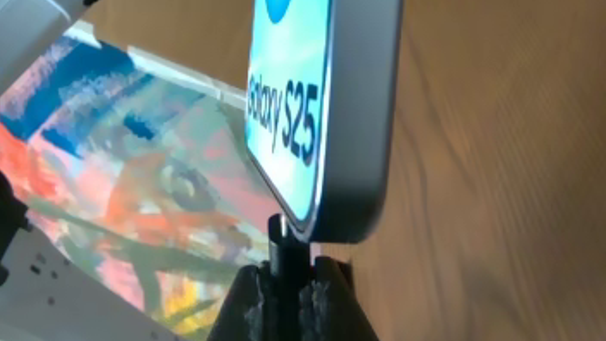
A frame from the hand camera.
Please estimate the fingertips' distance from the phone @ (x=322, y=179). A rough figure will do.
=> Roughly 2 inches
